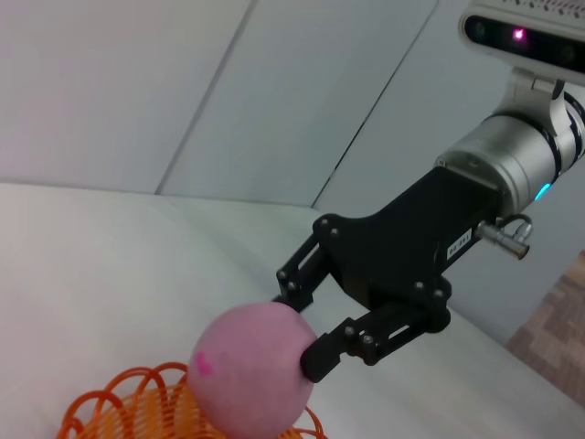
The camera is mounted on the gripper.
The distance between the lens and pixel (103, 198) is 56 cm.
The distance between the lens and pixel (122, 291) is 43 cm.
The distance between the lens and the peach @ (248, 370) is 24 cm.
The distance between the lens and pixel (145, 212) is 59 cm.
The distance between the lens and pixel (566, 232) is 81 cm.
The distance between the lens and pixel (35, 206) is 48 cm.
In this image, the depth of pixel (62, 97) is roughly 48 cm.
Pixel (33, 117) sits 47 cm from the camera.
